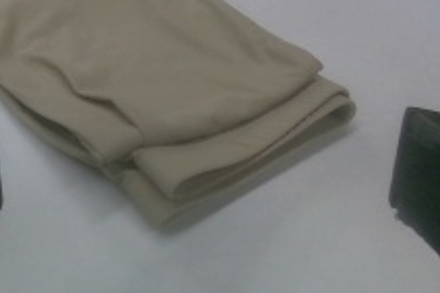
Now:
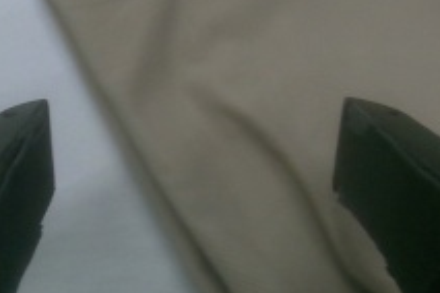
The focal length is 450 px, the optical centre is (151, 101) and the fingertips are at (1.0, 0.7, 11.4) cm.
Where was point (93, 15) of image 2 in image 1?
out of view
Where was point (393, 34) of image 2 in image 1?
[117, 25]
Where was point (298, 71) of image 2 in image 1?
[71, 43]
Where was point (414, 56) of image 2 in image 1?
[125, 31]
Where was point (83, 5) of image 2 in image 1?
out of view
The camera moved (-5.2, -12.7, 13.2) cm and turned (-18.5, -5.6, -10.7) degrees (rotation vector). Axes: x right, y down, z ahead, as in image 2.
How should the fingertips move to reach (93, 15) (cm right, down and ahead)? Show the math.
Match in image 1: out of view, so can't triangulate
Depth by eye ≈ 14.4 cm
Right of the camera = (x − centre x) × depth / focal length = (93 − 151) × 14.4 / 450 = -1.9 cm
Down from the camera = (y − centre y) × depth / focal length = (15 − 101) × 14.4 / 450 = -2.8 cm
From the fingertips = (right, down, depth) − fingertips = (-1.9, -2.8, 14.4) − (1.0, 0.7, 11.4) = (-2.9, -3.5, 3.0) cm
Is that point where the fingertips would close? no
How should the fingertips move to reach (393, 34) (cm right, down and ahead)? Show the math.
Match in image 1: (117, 25)
Lens distortion: small
Corrected for the turn = (117, 25) rotated by (18.5, 5.6, 10.7) degrees = (191, -140)
Parallax in x = 191 − 393 = -202 px
Pixels from centre = 191 − 151 = 40 px
Depth = (focal length × move right − pixels from centre × move ahead) / parallax = (450 × (-5.2) − 40 × 13.2) / (-202) = (-2340 − 528) / (-202) = -2868 / (-202) = 14.2 cm
Right of the camera = (x − centre x) × depth / focal length = (393 − 151) × 14.2 / 450 = 7.6 cm
Down from the camera = (y − centre y) × depth / focal length = (34 − 101) × 14.2 / 450 = -2.1 cm
From the fingertips = (right, down, depth) − fingertips = (7.6, -2.1, 14.2) − (1.0, 0.7, 11.4) = (6.6, -2.8, 2.8) cm
Is that point where the fingertips would close? no
